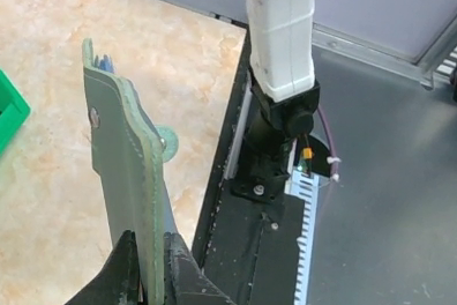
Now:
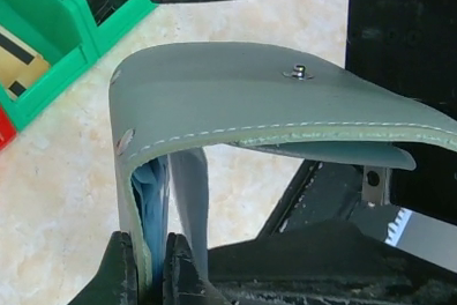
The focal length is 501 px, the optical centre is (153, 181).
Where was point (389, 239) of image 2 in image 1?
[303, 252]
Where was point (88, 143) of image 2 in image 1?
out of view
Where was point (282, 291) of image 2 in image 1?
moved
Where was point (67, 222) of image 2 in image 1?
out of view
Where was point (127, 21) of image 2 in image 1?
out of view
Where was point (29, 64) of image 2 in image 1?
out of view
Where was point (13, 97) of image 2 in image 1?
out of view
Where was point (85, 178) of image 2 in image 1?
out of view
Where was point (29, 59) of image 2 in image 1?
out of view
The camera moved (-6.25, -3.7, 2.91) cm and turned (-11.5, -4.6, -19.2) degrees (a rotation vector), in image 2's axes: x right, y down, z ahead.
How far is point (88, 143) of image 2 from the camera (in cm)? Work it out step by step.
In image 1: out of view, so can't triangulate
Depth ≈ 53.1 cm
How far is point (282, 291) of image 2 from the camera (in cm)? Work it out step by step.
In image 1: it moved, so can't triangulate
Depth ≈ 14.7 cm
